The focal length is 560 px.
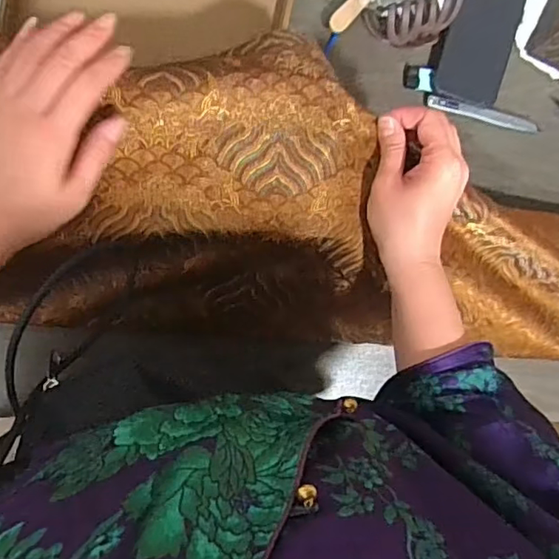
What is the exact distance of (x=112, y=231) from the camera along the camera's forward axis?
419mm

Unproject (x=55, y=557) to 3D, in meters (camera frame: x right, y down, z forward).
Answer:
(-0.086, 0.107, 0.198)

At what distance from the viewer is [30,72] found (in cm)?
34.7

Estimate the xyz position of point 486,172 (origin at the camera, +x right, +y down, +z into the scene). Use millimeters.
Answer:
(256, -131, 733)

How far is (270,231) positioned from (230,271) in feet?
0.19

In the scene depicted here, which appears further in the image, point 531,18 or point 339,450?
point 531,18

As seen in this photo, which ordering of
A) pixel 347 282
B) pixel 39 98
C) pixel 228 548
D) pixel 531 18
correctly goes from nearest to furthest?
pixel 228 548
pixel 39 98
pixel 347 282
pixel 531 18

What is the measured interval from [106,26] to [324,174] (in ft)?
0.63

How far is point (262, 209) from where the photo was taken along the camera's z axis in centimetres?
45.2

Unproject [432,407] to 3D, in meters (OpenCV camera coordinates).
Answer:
(0.112, 0.095, 0.414)

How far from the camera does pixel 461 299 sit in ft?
1.89

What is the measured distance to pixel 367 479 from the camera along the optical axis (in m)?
0.27

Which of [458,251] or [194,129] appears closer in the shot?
[194,129]

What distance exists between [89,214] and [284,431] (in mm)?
232

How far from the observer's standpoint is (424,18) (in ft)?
1.99

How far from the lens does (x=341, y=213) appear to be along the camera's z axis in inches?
18.67

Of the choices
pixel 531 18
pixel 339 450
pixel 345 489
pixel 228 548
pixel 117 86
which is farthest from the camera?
pixel 531 18

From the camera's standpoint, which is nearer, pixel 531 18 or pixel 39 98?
pixel 39 98

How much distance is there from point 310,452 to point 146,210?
237 mm

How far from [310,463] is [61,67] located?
0.28 meters

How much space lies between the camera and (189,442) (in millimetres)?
265

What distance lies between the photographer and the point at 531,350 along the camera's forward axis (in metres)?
0.64

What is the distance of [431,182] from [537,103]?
1.189 feet
